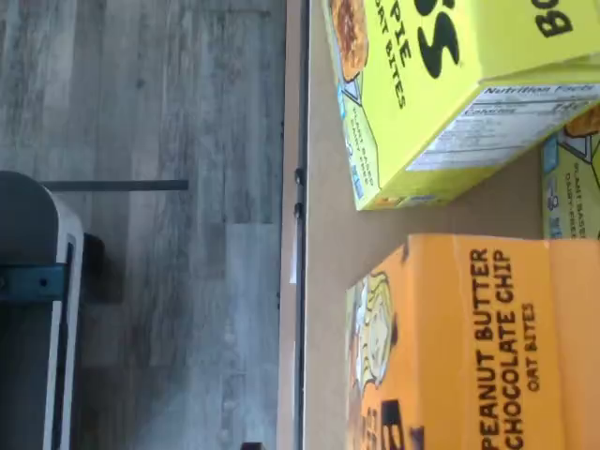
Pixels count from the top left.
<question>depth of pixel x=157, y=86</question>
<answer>The range from the camera to pixel x=157, y=86 is 42.1 inches.</answer>
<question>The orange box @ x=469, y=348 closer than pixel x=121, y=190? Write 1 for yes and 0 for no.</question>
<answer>1</answer>
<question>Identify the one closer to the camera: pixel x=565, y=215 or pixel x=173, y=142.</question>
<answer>Of pixel x=565, y=215 and pixel x=173, y=142, the shallower in depth is pixel x=565, y=215.</answer>
